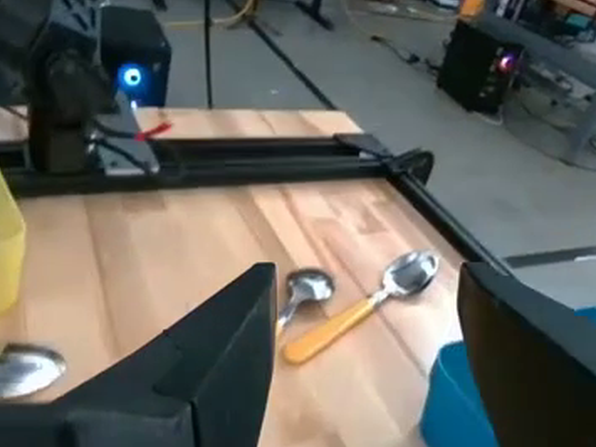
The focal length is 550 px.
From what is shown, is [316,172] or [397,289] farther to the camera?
[316,172]

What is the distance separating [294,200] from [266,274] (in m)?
0.49

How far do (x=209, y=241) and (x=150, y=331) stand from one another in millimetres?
121

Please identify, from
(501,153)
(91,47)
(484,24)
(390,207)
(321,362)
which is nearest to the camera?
(321,362)

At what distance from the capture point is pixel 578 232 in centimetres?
244.1

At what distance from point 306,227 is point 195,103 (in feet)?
7.66

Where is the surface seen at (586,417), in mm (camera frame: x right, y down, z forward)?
(36, 24, 66)

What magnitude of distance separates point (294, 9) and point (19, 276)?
4716 mm

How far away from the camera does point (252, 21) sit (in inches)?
160.10

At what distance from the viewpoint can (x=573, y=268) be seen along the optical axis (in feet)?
7.20

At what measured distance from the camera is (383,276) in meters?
0.51

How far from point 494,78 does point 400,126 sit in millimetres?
780

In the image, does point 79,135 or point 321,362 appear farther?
point 79,135

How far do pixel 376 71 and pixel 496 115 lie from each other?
0.87m

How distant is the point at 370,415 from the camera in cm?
38.3

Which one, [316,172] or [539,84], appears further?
[539,84]

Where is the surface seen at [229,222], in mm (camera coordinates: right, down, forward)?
(-66, -1, 536)

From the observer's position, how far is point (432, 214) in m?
0.61

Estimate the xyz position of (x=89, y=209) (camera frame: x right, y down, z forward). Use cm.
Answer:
(-19.0, -1.4, 51.1)

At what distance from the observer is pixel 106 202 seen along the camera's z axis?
52.5 centimetres

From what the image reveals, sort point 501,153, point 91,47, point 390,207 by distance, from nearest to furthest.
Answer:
point 91,47 → point 390,207 → point 501,153

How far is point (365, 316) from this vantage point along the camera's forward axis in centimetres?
46.0

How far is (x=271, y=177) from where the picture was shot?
0.61 metres
